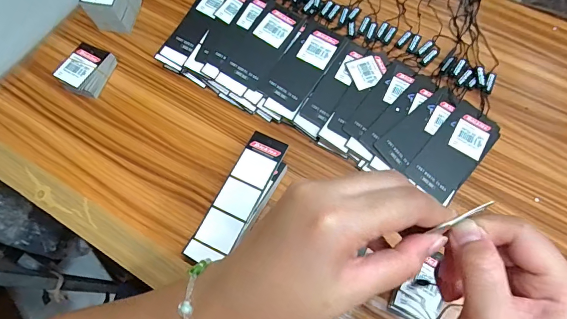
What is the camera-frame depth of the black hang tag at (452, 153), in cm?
38.0
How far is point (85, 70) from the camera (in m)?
0.400
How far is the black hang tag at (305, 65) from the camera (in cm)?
40.8
